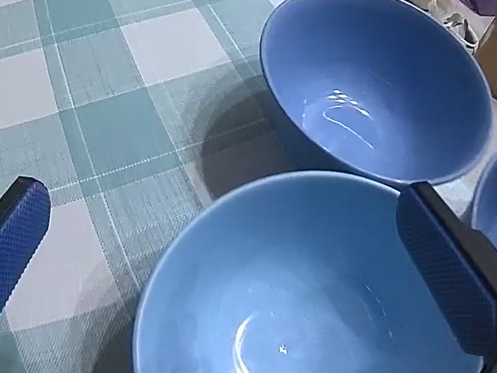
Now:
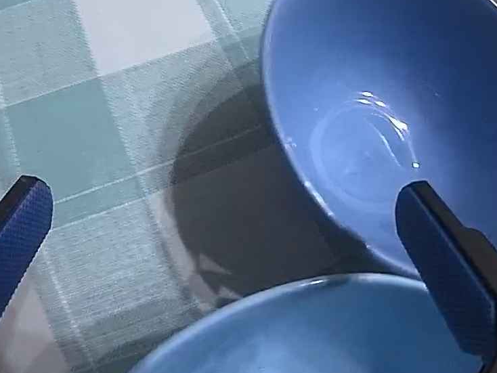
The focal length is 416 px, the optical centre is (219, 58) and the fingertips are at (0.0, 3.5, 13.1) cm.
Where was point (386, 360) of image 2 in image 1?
[371, 277]
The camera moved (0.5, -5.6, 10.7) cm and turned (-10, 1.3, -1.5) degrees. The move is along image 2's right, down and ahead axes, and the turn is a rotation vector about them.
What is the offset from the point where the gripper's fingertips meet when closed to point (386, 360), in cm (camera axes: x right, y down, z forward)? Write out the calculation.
Same point in image 1: (371, 277)
Lens distortion: too large to triangulate
Depth by eye ≈ 15.5 cm
Right of the camera ≈ 8.4 cm
Down from the camera ≈ 15.2 cm
From the fingertips = (right, down, depth) − fingertips = (8.4, 15.2, 15.5) − (0.0, 3.5, 13.1) = (8.4, 11.7, 2.4) cm
Between the fingers? no
